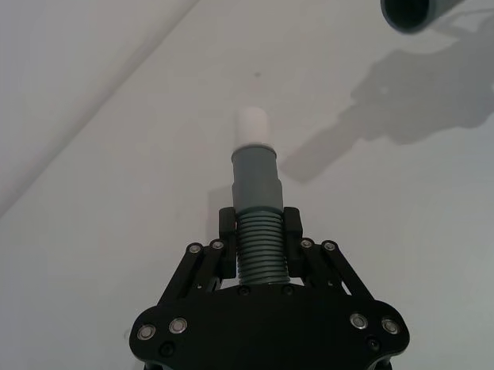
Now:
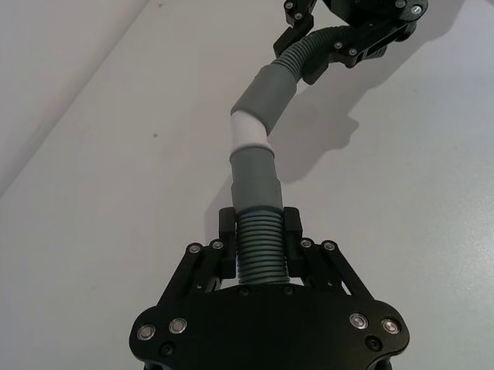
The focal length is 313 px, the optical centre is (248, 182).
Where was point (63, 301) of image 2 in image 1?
[156, 223]
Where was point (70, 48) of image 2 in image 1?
out of view
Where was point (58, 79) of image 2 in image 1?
[165, 5]
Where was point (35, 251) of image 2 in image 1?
[132, 170]
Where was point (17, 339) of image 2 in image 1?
[112, 249]
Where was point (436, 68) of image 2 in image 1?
out of view
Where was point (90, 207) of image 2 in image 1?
[190, 136]
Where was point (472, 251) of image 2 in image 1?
out of view
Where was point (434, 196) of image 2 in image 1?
out of view
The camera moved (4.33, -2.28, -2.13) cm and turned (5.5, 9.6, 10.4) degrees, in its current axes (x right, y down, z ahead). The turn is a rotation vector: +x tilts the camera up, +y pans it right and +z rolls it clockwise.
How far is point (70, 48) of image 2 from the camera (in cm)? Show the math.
Match in image 1: out of view, so can't triangulate
Estimated depth ≈ 41.9 cm
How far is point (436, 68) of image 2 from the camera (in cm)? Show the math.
Match in image 1: out of view, so can't triangulate
Estimated depth ≈ 29.6 cm
